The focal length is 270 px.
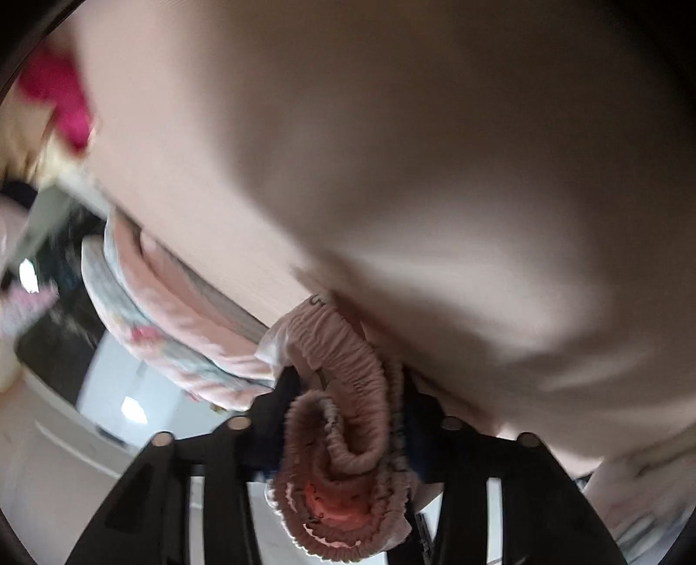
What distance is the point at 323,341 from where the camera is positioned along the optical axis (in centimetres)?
10.5

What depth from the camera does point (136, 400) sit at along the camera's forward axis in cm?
140.3

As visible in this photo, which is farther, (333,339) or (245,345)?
(245,345)

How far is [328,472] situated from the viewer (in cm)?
8.1

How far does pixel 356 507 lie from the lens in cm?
7.5

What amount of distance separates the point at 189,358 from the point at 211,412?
1802 mm

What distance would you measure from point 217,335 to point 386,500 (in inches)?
26.55

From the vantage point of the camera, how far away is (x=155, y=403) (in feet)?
4.912

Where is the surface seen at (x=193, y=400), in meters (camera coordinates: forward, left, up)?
(1.917, 1.328, -0.850)

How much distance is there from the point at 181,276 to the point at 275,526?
307.5 cm

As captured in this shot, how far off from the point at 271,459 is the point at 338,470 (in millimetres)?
24

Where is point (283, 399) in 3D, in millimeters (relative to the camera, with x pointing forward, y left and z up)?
(92, 24, -36)

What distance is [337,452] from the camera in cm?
8.1

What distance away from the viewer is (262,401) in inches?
3.57

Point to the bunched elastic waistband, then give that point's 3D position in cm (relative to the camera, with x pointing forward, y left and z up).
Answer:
(344, 360), at (10.2, 0.1, -2.3)

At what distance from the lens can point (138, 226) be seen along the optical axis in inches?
18.18

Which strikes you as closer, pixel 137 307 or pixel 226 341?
pixel 137 307
